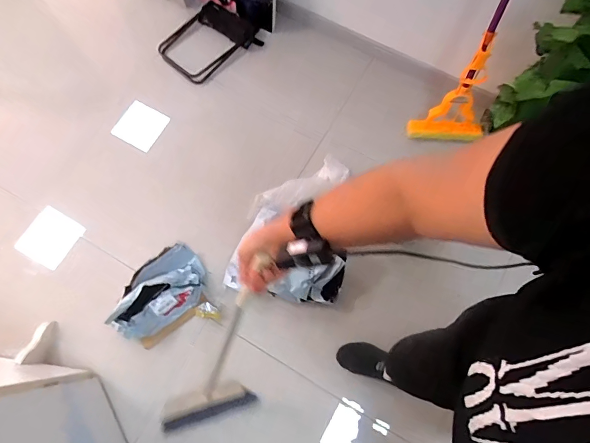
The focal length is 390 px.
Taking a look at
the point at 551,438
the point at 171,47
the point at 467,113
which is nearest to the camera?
the point at 551,438

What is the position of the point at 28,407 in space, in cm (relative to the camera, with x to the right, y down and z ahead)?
(-61.7, 43.1, 89.5)

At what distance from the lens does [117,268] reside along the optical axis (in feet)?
4.431

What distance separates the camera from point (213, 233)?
1445mm

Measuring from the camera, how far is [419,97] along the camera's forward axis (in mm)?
1591

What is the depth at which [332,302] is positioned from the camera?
49.83 inches

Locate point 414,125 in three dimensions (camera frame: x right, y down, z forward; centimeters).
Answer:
(44.4, -35.8, 144.3)

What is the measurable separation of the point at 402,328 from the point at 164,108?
126.3 cm

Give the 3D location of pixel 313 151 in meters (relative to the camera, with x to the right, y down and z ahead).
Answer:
(0.079, -0.297, 1.636)

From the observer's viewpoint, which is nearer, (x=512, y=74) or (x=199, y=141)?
(x=512, y=74)

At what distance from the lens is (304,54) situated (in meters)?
1.668

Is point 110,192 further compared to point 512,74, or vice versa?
point 110,192

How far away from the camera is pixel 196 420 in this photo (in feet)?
3.988

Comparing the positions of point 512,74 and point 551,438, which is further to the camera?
point 512,74

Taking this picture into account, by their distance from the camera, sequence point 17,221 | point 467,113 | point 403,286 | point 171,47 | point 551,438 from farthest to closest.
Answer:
point 171,47, point 17,221, point 467,113, point 403,286, point 551,438

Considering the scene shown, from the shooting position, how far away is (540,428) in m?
0.225

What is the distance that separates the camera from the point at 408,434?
1196 mm

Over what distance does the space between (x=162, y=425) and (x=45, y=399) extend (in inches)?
14.16

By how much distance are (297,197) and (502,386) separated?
3.591 feet

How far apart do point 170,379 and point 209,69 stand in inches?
47.58

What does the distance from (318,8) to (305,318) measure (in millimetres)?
1243

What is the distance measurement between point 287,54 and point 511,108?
91.0cm

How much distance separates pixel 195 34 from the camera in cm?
167.1
